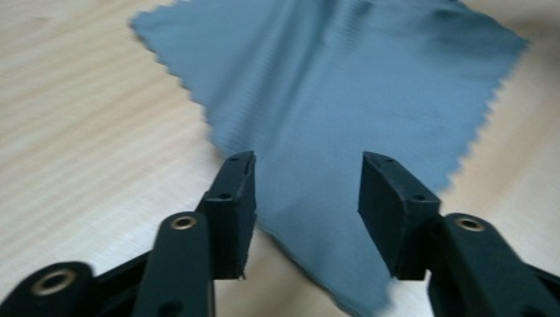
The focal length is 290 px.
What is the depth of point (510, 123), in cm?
16.7
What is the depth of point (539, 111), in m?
0.174
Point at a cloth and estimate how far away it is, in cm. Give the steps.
Pixel: (344, 99)
Edge pixels: (137, 14), (448, 181)
Size in pixels = sqrt((448 - 137)**2 + (181 - 14)**2) = 353 px
Real size ~ 22.4 cm
Depth = focal length * real size / size in pixels = 290 * 22.4 / 353 = 18.4 cm
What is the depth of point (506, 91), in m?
0.181
